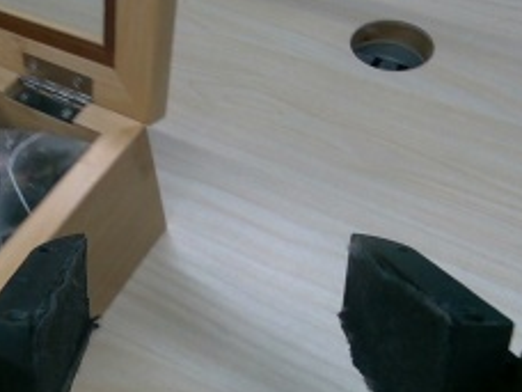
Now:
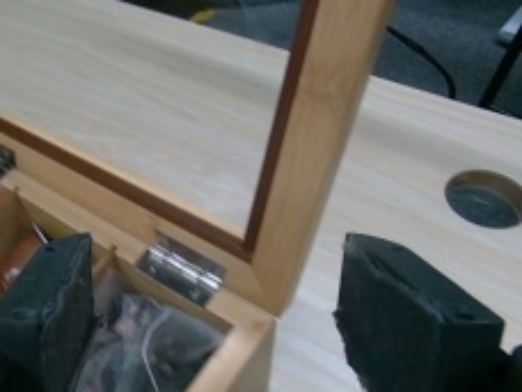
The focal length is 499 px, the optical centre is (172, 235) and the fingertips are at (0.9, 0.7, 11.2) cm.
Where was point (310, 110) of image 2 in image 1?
out of view
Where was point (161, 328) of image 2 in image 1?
[29, 148]
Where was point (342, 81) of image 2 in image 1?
out of view
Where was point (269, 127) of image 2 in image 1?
out of view
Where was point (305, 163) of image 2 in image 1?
out of view
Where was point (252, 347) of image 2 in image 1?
[121, 150]
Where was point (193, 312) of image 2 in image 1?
[63, 131]
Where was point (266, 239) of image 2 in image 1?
[122, 36]
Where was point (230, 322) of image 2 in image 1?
[96, 131]
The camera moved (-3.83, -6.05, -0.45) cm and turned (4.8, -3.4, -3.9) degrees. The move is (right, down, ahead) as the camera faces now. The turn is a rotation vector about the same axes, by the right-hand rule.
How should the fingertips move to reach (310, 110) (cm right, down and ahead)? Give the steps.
Match in image 1: out of view, so can't triangulate
Depth ≈ 15.8 cm
Right of the camera = (x - centre x) * depth / focal length = (310 - 172) * 15.8 / 499 = 4.4 cm
Down from the camera = (y - centre y) * depth / focal length = (110 - 235) * 15.8 / 499 = -4.0 cm
From the fingertips = (right, down, depth) - fingertips = (4.4, -4.0, 15.8) - (0.9, 0.7, 11.2) = (3.5, -4.7, 4.6) cm
Between the fingers? no
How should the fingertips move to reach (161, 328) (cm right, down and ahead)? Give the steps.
Match in image 1: (29, 148)
Lens distortion: small
Corrected for the turn = (29, 148) rotated by (-4.8, 3.4, 3.9) degrees = (67, 183)
Disparity in y = 183 - 328 = -145 px
Pixels from centre = 183 - 235 = -52 px
Depth = (focal length * move down - pixels from centre * move ahead) / disparity = (499 * (-6.05) - (-52) * (-0.45)) / (-145) = (-3018.95 - 23.4) / (-145) = -3042.35 / (-145) = 21.0 cm
Right of the camera = (x - centre x) * depth / focal length = (161 - 172) * 21.0 / 499 = -0.5 cm
Down from the camera = (y - centre y) * depth / focal length = (328 - 235) * 21.0 / 499 = 3.9 cm
From the fingertips = (right, down, depth) - fingertips = (-0.5, 3.9, 21.0) - (0.9, 0.7, 11.2) = (-1.4, 3.2, 9.8) cm
Between the fingers? no
